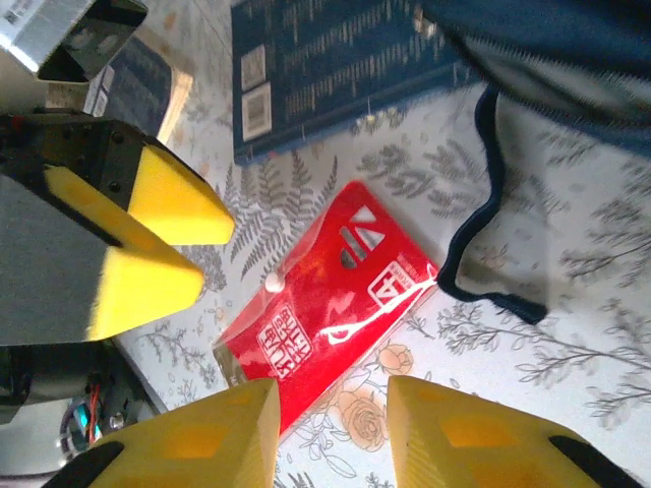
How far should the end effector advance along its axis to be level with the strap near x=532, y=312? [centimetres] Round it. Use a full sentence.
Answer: Moving straight along its axis, the tool tip reaches the level of the strap near x=532, y=312 after 7 cm.
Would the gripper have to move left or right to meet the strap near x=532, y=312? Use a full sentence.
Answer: To grasp the strap near x=532, y=312, the jaws have to slide right.
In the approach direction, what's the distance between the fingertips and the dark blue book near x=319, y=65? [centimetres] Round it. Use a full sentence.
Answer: Looking down the gripper's axis, the fingertips are behind the dark blue book near x=319, y=65 by 20 cm.
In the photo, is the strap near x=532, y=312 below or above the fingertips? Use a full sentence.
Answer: The strap near x=532, y=312 appears above the fingertips in the photo.
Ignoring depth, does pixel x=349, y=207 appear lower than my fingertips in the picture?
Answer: No.
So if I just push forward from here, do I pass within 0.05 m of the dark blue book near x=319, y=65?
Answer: no
